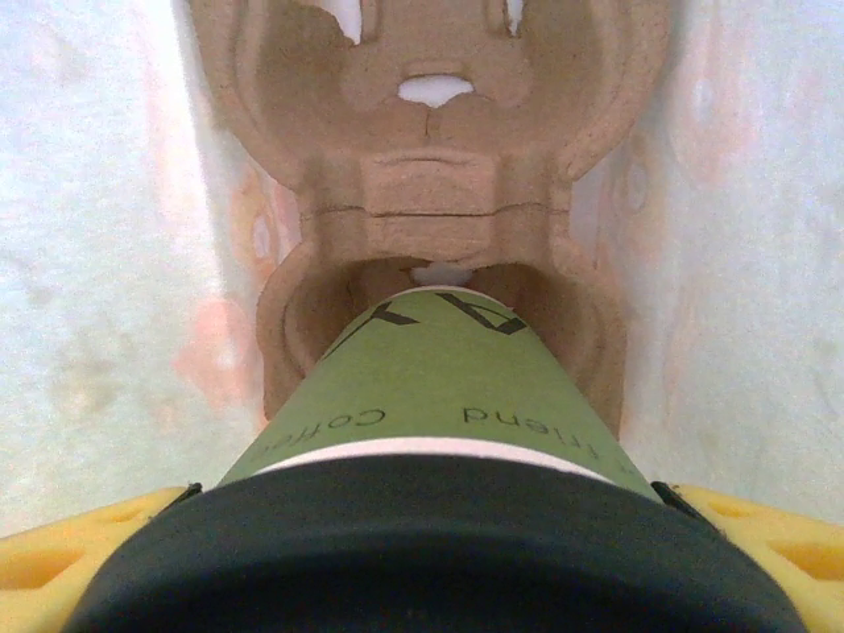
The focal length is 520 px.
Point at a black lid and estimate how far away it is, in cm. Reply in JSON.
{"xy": [405, 543], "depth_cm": 5.1}
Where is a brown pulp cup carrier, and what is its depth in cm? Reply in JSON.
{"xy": [402, 183], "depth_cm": 13.2}
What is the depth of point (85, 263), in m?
0.193
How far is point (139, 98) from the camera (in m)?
0.167
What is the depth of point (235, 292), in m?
0.195
